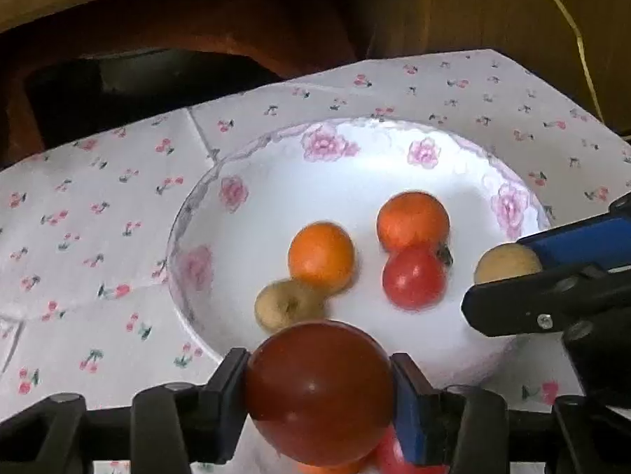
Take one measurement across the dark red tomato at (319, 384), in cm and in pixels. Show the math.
Actual size ≈ 4.0 cm
Edges: (319, 320), (319, 468)
Apparent size = 468 - 320 = 148 px
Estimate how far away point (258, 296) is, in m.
0.229
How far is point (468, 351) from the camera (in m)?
0.217
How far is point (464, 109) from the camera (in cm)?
37.4
